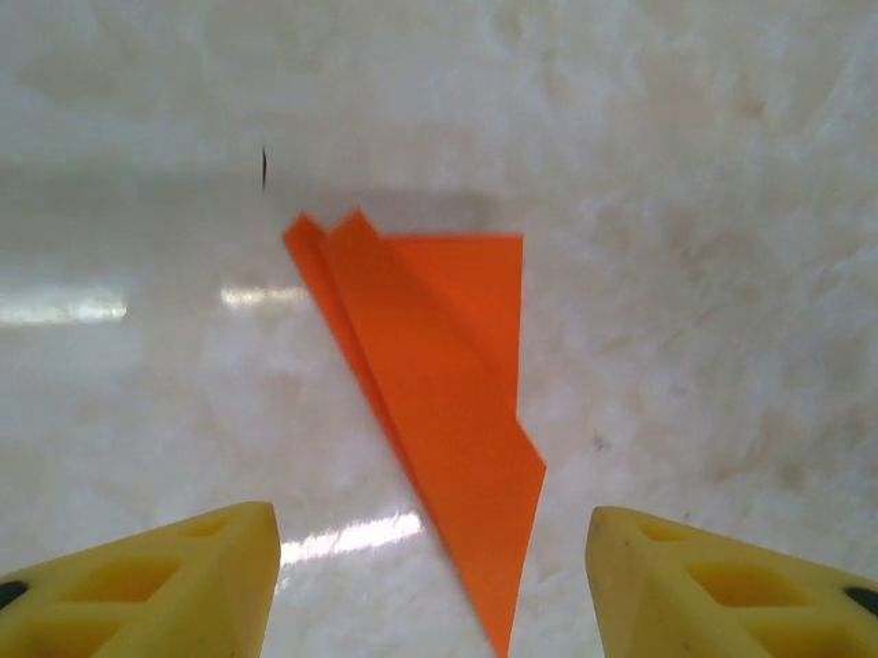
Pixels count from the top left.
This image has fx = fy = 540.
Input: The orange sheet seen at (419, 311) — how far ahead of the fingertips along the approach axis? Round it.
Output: ~12cm.
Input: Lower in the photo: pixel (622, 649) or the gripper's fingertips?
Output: Pixel (622, 649).
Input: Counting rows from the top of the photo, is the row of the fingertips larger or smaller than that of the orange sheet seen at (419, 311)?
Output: Larger.
